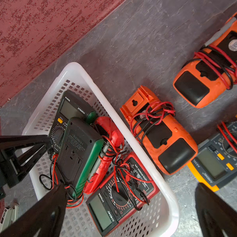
From the wrist camera view, is the white basket @ (109, 107) on the gripper's left side? -> Yes.
how far in front of the tool tip is the white basket @ (109, 107), along the approach
Use centimeters. -> 15.5 centimeters.
